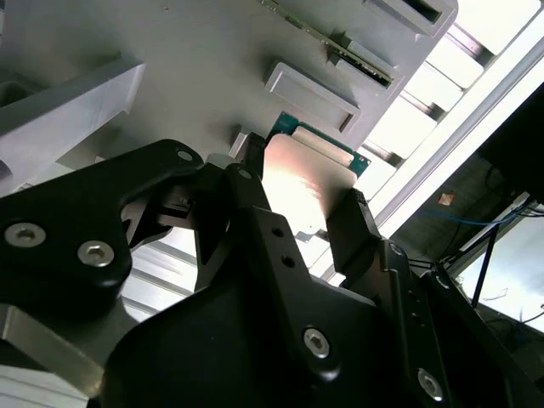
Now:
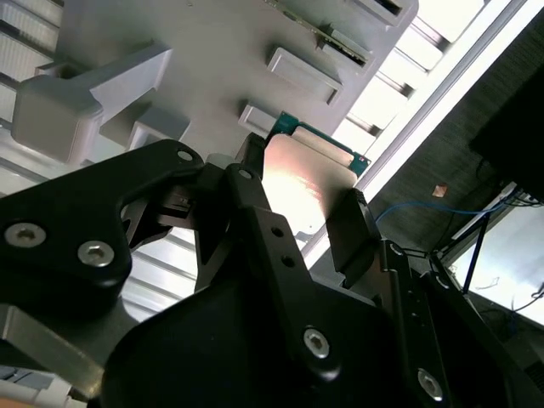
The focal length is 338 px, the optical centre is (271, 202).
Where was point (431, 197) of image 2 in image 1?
[437, 205]
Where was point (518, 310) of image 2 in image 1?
[526, 322]
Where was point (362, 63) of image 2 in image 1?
[386, 83]
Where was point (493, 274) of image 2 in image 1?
[501, 285]
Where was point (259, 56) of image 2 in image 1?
[255, 72]
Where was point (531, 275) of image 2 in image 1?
[541, 287]
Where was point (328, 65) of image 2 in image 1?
[341, 84]
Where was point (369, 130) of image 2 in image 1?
[387, 158]
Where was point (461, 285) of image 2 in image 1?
[468, 296]
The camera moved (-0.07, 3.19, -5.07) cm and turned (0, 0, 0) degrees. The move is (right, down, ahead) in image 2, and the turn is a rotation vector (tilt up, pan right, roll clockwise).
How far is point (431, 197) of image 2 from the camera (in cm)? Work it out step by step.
Match in image 1: (437, 205)
Lens distortion: small
Without the rotation = (437, 205) rotated by (0, 0, 0) degrees = (437, 205)
Shift in y = 205 − 197 = 8 px, too small to triangulate
Depth ≈ 129.1 cm
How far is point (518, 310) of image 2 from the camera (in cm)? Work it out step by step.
Match in image 1: (526, 322)
Lens distortion: small
Without the rotation = (526, 322) rotated by (0, 0, 0) degrees = (526, 322)
Shift in y = 322 − 310 = 12 px
Pixels from centre = 322 − 202 = 120 px
Depth = (focal length × move down − pixels from centre × move ahead) / shift = (338 × 3.19 − 120 × (-5.07)) / 12 = (1078.22 − (-608.4)) / 12 = 1686.62 / 12 = 140.6 cm
